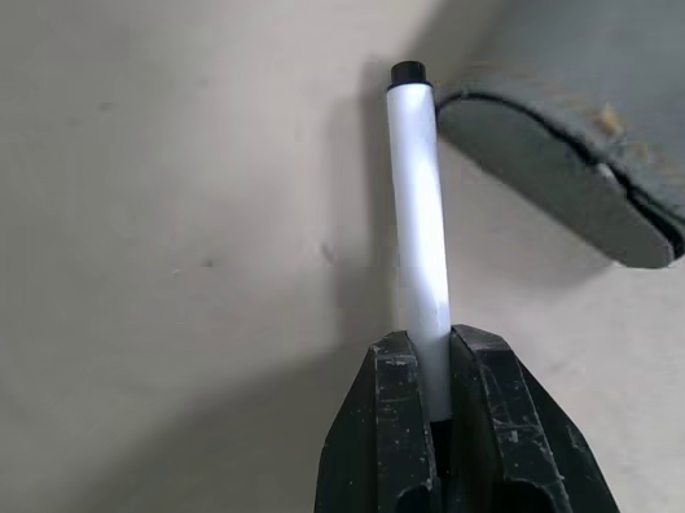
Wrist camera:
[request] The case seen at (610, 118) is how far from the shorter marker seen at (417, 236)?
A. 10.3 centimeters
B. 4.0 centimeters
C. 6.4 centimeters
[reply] B
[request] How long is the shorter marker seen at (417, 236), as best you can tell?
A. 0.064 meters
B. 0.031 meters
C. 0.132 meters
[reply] A
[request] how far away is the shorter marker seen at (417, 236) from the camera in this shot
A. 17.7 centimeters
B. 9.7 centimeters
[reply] B
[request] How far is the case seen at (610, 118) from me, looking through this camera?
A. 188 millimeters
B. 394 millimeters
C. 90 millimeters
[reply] C
